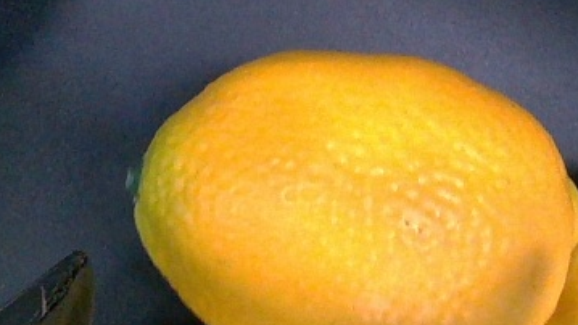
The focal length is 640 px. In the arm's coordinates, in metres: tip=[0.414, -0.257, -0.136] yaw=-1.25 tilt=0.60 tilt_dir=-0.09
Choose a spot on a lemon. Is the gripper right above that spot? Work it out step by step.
Lemon: at (361, 209)
Going straight down, the gripper lands at: (344, 273)
Offset right in the image: about 0.003 m
Offset up in the image: about 0.009 m
Image right, in the arm's axes = (cos(yaw), sin(yaw)) = (cos(-1.25), sin(-1.25)) = (0.315, -0.949)
Image up, in the arm's axes = (-sin(yaw), cos(yaw)) = (0.949, 0.315)
Move = offset right * image right + offset up * image up = 0.003 * (0.315, -0.949) + 0.009 * (0.949, 0.315) = (0.009, 0.000) m
New position = tip + move = (0.414, -0.257) + (0.009, 0.000) = (0.423, -0.257) m
Length of the move = sqrt(0.009^2 + 0.000^2) = 0.009 m
Lined up (within 0.02 m)? 0.009 < 0.02, so yes
